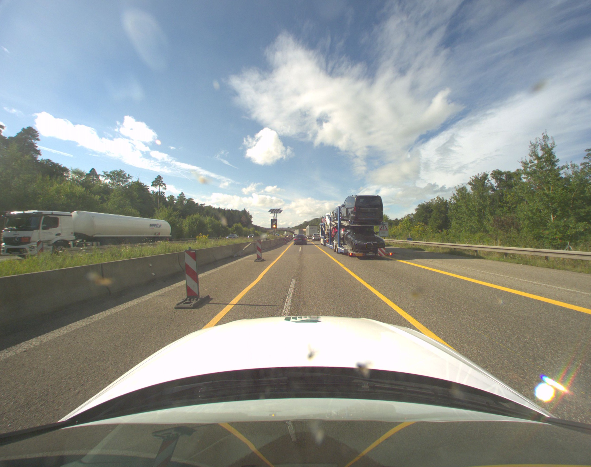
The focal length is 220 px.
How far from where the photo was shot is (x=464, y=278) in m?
7.16

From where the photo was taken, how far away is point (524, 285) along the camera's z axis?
20.4ft

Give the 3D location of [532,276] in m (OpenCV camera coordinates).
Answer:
(7.79, 1.46, 7.41)

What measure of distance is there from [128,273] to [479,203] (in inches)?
1442

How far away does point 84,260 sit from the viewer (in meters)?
5.59

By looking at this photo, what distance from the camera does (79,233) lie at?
16101mm

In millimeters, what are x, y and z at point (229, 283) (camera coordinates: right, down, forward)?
(-2176, 1571, 6877)

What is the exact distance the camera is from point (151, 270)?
7605mm

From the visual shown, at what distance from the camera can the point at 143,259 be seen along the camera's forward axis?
7.33 metres

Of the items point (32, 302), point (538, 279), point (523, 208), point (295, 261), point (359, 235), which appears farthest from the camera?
point (523, 208)

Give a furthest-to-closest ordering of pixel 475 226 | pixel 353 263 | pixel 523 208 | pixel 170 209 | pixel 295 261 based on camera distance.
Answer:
pixel 170 209
pixel 475 226
pixel 523 208
pixel 295 261
pixel 353 263

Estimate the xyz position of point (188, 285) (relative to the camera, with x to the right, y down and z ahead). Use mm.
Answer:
(-2546, 1196, 5056)

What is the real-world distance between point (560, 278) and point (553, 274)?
2.53ft

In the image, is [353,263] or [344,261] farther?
[344,261]

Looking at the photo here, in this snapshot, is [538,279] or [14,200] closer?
[538,279]

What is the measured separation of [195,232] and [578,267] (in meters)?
58.2

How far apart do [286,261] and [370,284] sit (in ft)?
21.4

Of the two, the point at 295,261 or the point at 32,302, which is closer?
the point at 32,302

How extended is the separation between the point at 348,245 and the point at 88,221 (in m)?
19.6

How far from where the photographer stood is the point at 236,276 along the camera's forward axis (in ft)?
26.4

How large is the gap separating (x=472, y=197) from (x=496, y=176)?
57025mm

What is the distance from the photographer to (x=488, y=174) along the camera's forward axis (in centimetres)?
7070

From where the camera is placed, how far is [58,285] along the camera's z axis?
4.77 m
